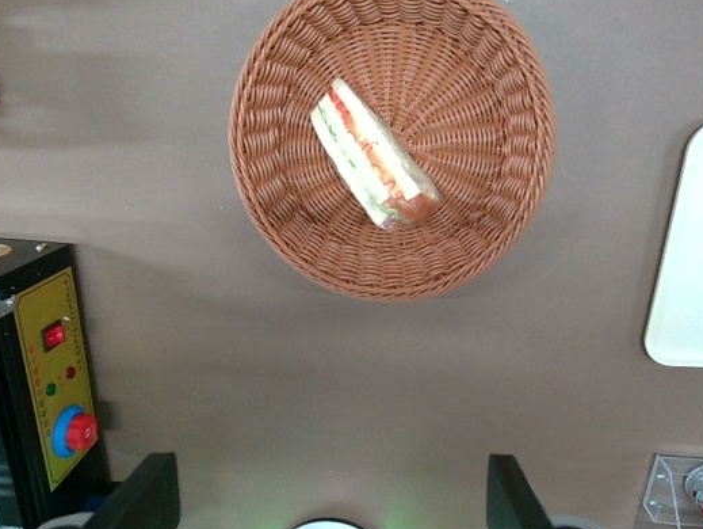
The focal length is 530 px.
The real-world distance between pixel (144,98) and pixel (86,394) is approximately 0.353 m.
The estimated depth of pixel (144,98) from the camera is 0.544 m.
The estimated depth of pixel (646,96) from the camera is 0.494 m.
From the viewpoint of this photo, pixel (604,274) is 0.551 m away.
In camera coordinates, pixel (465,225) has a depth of 0.533 m.
